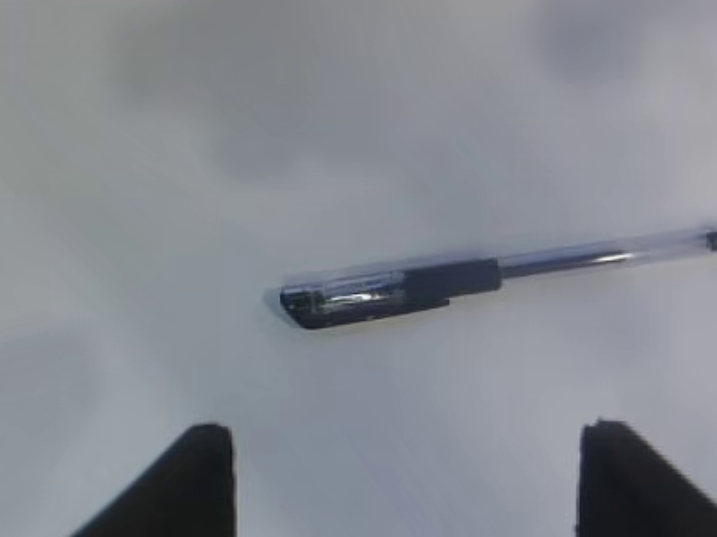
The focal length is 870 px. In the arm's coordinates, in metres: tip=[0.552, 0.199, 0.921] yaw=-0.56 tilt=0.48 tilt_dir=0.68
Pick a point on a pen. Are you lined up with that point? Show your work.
Pen: at (350, 297)
Going straight down, the gripper lands at: (320, 401)
Error right in the picture ≈ 0.008 m
Error up in the picture ≈ 0.031 m
Picture right, in the arm's axes = (cos(yaw), sin(yaw)) = (cos(-0.56), sin(-0.56)) = (0.847, -0.531)
Picture up, in the arm's axes = (-sin(yaw), cos(yaw)) = (0.531, 0.847)
Move = error right × picture right + error up × picture up = 0.008 × (0.847, -0.531) + 0.031 × (0.531, 0.847) = (0.023, 0.022) m
Goal = tip + move = (0.552, 0.199) + (0.023, 0.022) = (0.575, 0.221) m
Length of the move = √(0.023² + 0.022²) = 0.032 m
Lined up (within 0.02 m)? 0.032 ≥ 0.02, so no
